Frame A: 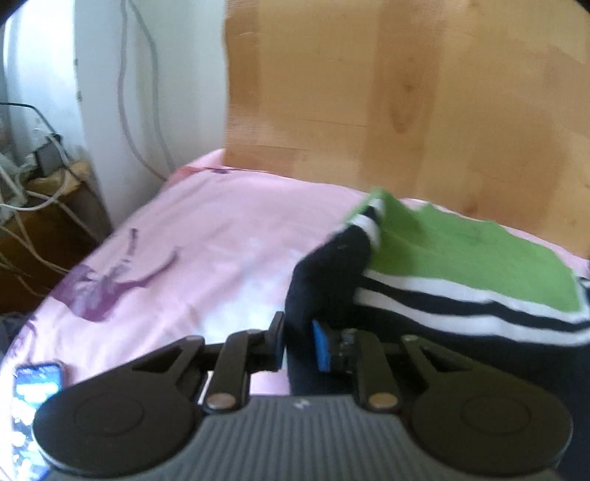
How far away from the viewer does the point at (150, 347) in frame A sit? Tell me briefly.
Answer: The point at (150, 347) in frame A sits about 18.3 centimeters away.
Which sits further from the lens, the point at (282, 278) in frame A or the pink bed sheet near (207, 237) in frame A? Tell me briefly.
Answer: The pink bed sheet near (207, 237) in frame A is more distant.
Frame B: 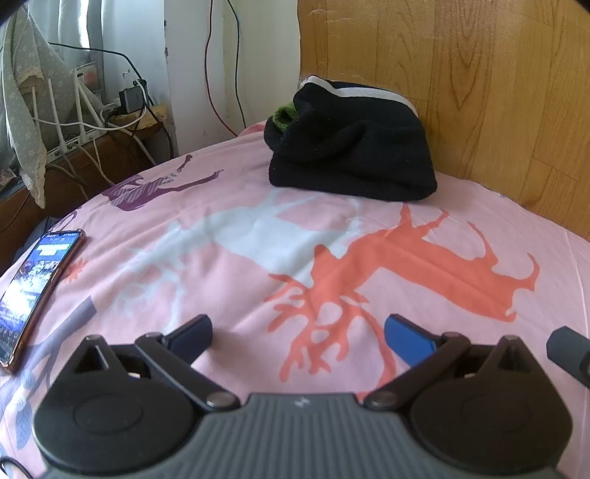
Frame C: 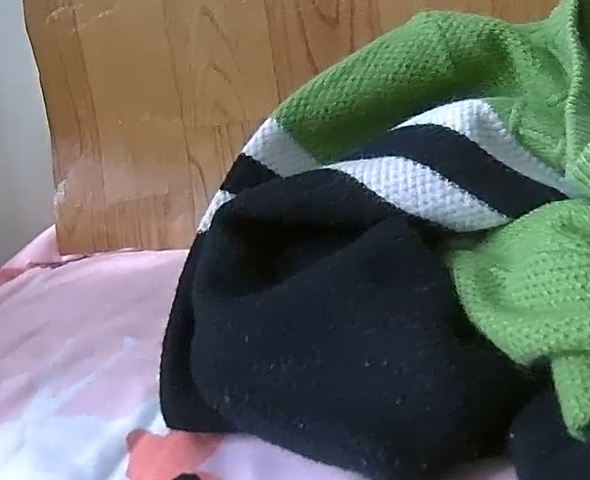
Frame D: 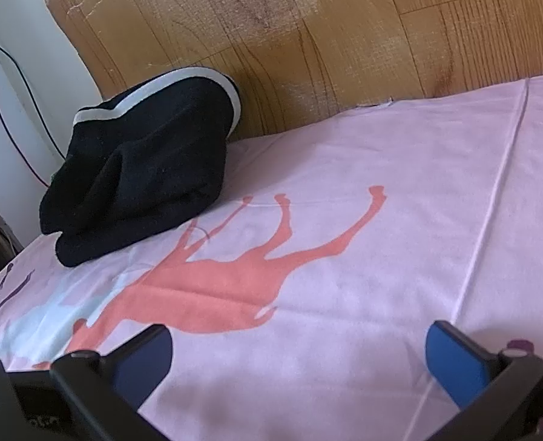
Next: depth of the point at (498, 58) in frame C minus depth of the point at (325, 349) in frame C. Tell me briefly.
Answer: About 7.8 centimeters further away.
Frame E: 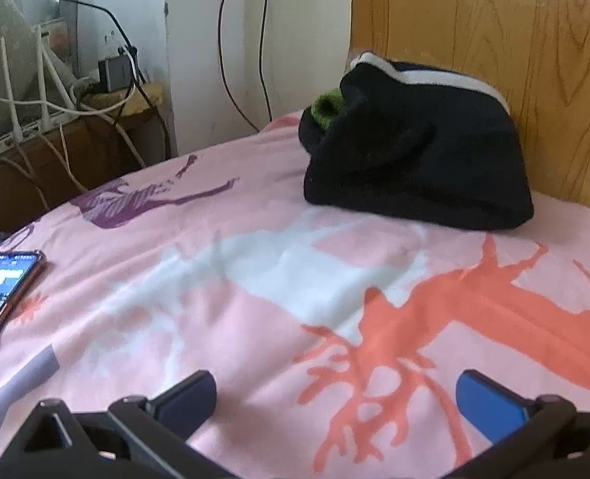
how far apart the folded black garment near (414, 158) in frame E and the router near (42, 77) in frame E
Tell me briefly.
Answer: Straight line: 65.1 centimeters.
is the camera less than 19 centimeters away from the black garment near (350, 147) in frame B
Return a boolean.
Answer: false
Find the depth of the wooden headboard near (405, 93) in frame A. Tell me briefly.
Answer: About 32.7 centimeters.
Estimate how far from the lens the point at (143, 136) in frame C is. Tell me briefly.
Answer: That's 52.9 centimeters.
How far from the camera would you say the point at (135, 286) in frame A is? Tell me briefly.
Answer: Roughly 22.7 centimeters from the viewpoint.
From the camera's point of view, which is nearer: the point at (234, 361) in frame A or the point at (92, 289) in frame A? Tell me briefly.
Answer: I'd say the point at (234, 361) in frame A.
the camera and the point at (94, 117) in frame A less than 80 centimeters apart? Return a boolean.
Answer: true
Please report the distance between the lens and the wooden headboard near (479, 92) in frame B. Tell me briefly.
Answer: Maybe 28.0 centimeters.
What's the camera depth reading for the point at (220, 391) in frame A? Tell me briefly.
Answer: Approximately 6.2 centimeters.
